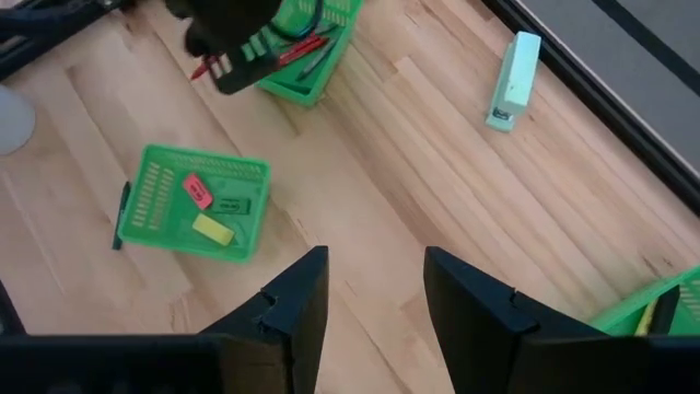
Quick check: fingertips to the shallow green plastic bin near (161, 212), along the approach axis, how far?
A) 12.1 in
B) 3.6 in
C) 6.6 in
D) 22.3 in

A

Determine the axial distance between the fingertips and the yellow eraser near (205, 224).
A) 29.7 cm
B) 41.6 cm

A

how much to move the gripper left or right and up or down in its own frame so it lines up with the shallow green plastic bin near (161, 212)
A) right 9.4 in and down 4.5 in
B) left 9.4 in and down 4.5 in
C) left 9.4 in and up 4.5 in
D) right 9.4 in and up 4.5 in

B

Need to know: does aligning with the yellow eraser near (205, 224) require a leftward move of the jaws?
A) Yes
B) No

A

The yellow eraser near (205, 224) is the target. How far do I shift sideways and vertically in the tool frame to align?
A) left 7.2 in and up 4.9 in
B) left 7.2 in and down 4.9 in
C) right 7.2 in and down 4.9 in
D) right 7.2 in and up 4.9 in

B

